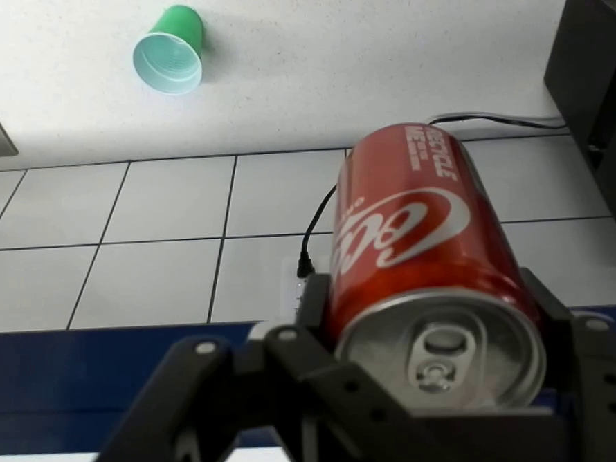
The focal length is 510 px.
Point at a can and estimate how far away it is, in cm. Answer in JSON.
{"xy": [431, 320], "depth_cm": 12.5}
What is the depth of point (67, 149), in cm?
94.2
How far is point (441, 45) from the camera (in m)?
0.767
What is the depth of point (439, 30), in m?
0.747
